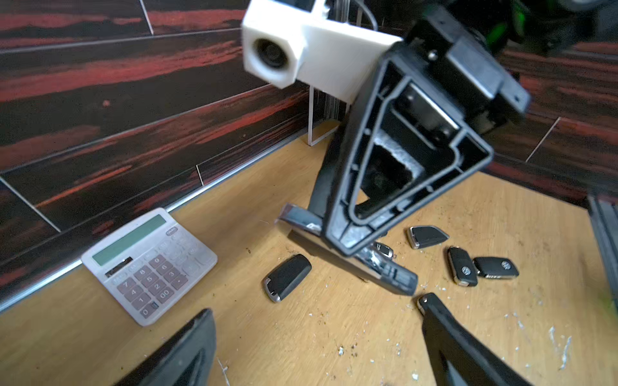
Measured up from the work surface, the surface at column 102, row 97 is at 0.194 m.
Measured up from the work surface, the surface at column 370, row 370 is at 0.000 m.
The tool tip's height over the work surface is 0.221 m.
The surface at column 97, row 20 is 0.277 m above the work surface.
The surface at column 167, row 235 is 0.024 m above the work surface.
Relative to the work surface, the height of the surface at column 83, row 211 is 0.047 m.
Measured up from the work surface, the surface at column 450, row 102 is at 0.290 m.
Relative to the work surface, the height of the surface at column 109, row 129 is 0.152 m.
